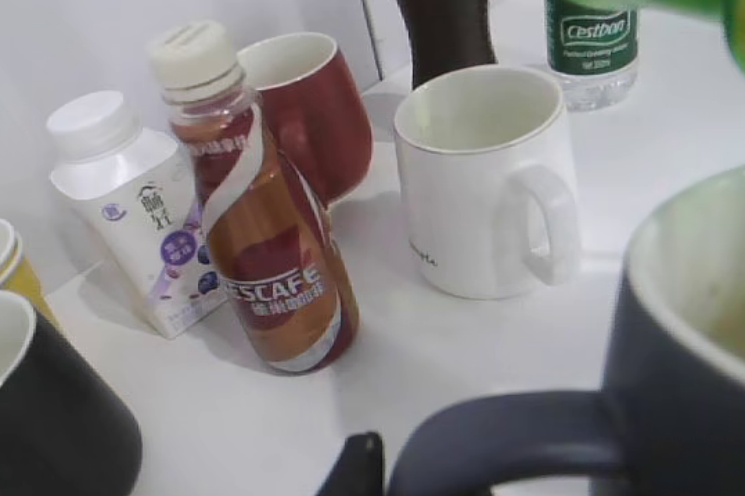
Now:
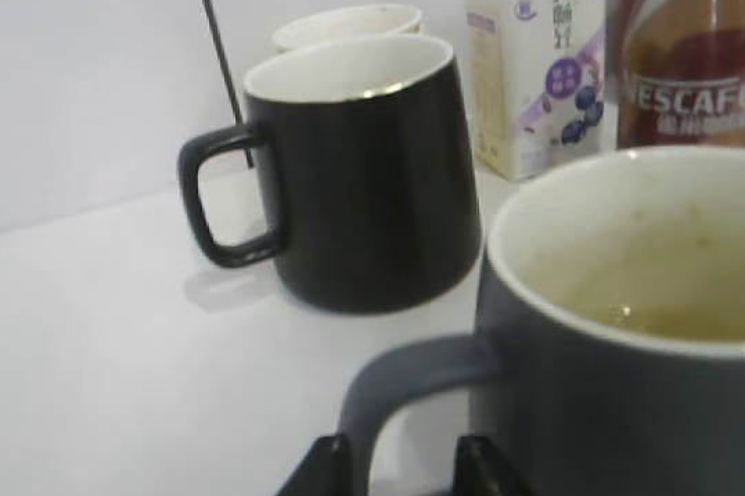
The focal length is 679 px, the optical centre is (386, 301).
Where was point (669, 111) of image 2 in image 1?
[256, 300]
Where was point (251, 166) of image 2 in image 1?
out of view
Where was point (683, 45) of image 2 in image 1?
[243, 254]
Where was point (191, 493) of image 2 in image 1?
out of view
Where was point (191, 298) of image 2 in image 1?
out of view
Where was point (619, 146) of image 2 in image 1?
[238, 313]
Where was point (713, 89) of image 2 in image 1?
[282, 280]
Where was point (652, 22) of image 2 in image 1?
[214, 238]
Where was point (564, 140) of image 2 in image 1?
[203, 291]
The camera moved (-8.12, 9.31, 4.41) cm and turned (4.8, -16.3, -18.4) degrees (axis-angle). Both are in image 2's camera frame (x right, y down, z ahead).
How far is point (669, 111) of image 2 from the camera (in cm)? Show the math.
Match in image 1: (256, 300)
Lens distortion: small
Without the rotation = (256, 300) rotated by (-4.8, 16.3, 18.4) degrees = (445, 346)
Disparity in y = 346 − 111 = 235 px
Pixels from centre = 346 − 301 = 45 px
Depth = (focal length × move down − pixels from centre × move ahead) / disparity = (679 × 9.31 − 45 × 4.41) / 235 = (6321.49 − 198.45) / 235 = 6123.04 / 235 = 26.1 cm
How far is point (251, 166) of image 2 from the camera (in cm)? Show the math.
Match in image 1: out of view, so can't triangulate
Depth by eye ≈ 41.5 cm
